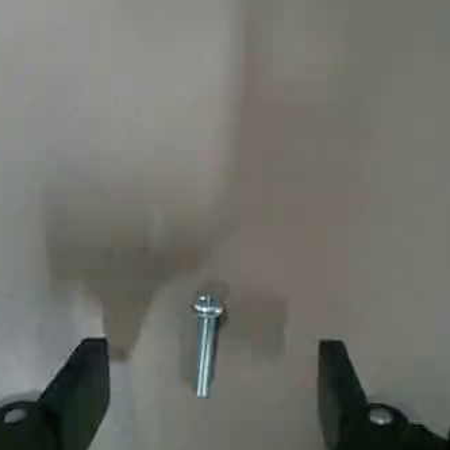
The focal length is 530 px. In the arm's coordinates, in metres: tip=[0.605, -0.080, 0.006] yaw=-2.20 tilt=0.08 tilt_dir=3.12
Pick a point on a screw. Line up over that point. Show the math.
Screw: pixel (206, 345)
Where the gripper would land: (215, 348)
Error right in the image ~ -0.003 m
Error up in the image ~ 0.002 m
Image right, in the arm's axes = (cos(yaw), sin(yaw)) = (cos(-2.20), sin(-2.20)) = (-0.589, -0.808)
Image up, in the arm's axes = (-sin(yaw), cos(yaw)) = (0.808, -0.589)
Move = error right * image right + error up * image up = -0.003 * (-0.589, -0.808) + 0.002 * (0.808, -0.589) = (0.003, 0.001) m
Target = tip + move = (0.605, -0.080) + (0.003, 0.001) = (0.608, -0.079) m
Distance to move = sqrt(0.003**2 + 0.001**2) = 0.003 m
Already lined up (within 0.02 m)? 0.003 < 0.02, so yes
